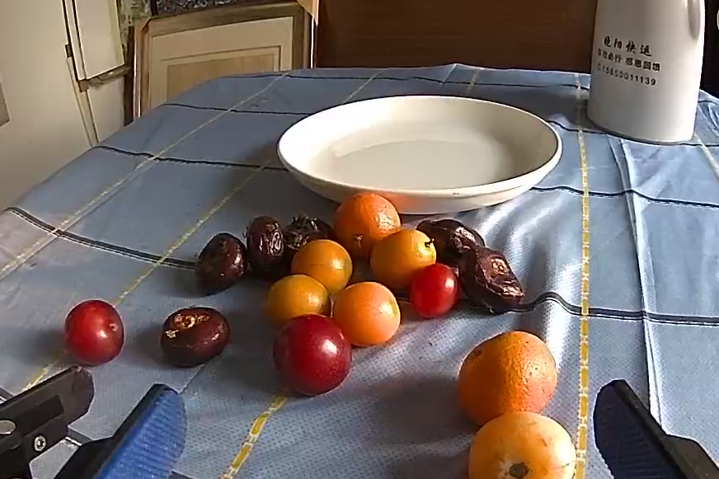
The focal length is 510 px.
If the orange at pixel x=510, y=373 tows the red apple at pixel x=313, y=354 behind it, which way is the pair heading in the image, left or right?
Right
In the picture, is moving to the orange at pixel x=510, y=373 from the centre a move towards or away from the left edge?
Away from
If your gaze crosses the photo side to side and lands on the red apple later than the white thermos jug, which edge is it heading toward, left or right?
Left
